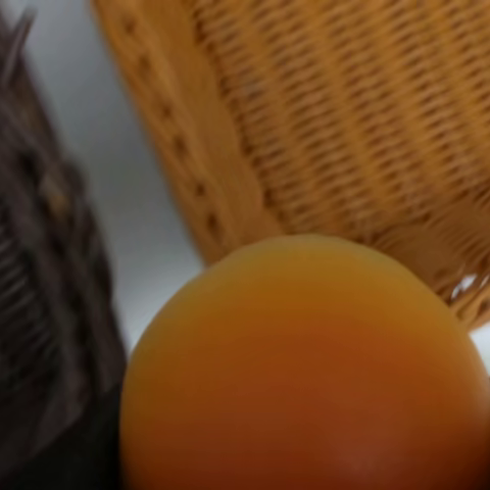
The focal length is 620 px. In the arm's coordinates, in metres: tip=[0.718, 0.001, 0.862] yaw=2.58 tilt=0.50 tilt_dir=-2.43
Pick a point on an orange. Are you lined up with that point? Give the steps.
Orange: pixel (304, 366)
Where the gripper would land: (307, 398)
Error right in the picture ≈ -0.008 m
Error up in the picture ≈ 0.010 m
Picture right, in the arm's axes = (cos(yaw), sin(yaw)) = (cos(2.58), sin(2.58)) = (-0.846, 0.533)
Picture up, in the arm's axes = (-sin(yaw), cos(yaw)) = (-0.533, -0.846)
Move = error right × picture right + error up × picture up = -0.008 × (-0.846, 0.533) + 0.010 × (-0.533, -0.846) = (0.001, -0.013) m
New position = tip + move = (0.718, 0.001) + (0.001, -0.013) = (0.719, -0.012) m
Distance to move = √(0.001² + (-0.013)²) = 0.013 m
Lined up (within 0.02 m)? 0.013 < 0.02, so yes
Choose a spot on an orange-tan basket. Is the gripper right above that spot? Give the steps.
Orange-tan basket: pixel (434, 133)
Where the gripper would land: (307, 398)
Error right in the picture ≈ 0.073 m
Error up in the picture ≈ 0.084 m
Picture right, in the arm's axes = (cos(yaw), sin(yaw)) = (cos(2.58), sin(2.58)) = (-0.846, 0.533)
Picture up, in the arm's axes = (-sin(yaw), cos(yaw)) = (-0.533, -0.846)
Move = error right × picture right + error up × picture up = 0.073 × (-0.846, 0.533) + 0.084 × (-0.533, -0.846) = (-0.107, -0.032) m
New position = tip + move = (0.718, 0.001) + (-0.107, -0.032) = (0.611, -0.031) m
Distance to move = √((-0.107)² + (-0.032)²) = 0.112 m
Lined up (within 0.02 m)? 0.112 ≥ 0.02, so no
